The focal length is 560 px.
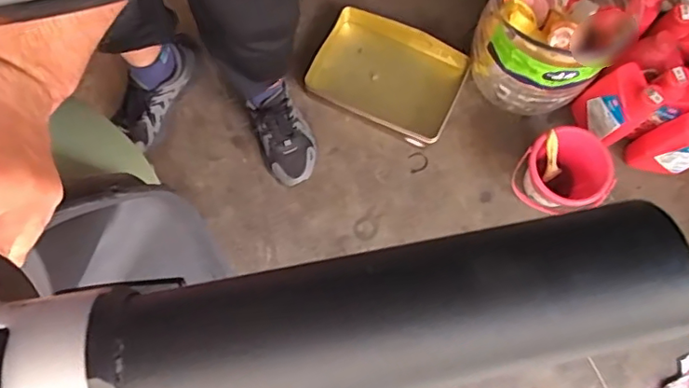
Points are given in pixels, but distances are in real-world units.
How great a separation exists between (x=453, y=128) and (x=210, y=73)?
56.3 centimetres

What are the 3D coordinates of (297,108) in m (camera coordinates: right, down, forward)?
(-0.101, -0.184, 1.199)

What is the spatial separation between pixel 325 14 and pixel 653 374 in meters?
1.017

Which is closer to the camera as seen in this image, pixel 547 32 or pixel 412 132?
pixel 547 32

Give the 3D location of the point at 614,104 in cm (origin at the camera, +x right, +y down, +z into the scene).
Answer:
(51.0, -16.8, 104.2)

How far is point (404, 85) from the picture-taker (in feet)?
4.037

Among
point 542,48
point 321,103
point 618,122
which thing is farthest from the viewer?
point 321,103

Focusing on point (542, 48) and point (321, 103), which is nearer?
point (542, 48)

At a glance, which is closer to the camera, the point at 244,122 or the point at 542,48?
the point at 542,48

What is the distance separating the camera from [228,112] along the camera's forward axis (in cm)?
124.2

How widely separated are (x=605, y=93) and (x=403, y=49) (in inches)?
17.09

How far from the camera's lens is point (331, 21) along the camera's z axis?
1280 millimetres

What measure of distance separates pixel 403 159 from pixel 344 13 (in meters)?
0.357

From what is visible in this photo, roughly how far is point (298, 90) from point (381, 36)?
0.755 feet

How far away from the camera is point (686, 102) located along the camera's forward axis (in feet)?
3.356

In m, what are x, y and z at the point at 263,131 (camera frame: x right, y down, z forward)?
(-0.164, -0.129, 1.134)

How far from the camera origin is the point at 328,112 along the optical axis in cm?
120.9

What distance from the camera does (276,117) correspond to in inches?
43.48

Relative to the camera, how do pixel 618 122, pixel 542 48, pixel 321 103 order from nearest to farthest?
pixel 542 48, pixel 618 122, pixel 321 103

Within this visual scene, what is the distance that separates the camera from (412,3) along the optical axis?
130.1 cm

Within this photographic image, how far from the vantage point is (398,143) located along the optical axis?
47.09 inches

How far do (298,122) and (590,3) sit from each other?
0.597m

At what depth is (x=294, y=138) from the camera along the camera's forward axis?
3.748 feet
